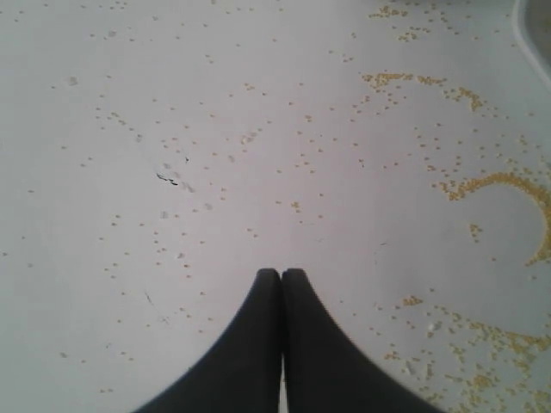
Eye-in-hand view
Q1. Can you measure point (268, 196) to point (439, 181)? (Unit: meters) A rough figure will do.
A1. Straight line: 0.10 meters.

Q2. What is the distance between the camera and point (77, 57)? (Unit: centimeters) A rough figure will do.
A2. The camera is 27 centimeters from point (77, 57).

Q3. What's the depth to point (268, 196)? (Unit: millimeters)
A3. Estimated at 244 millimeters.

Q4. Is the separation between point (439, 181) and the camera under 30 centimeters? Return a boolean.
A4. True

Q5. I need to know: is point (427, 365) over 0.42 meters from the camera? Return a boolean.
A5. False

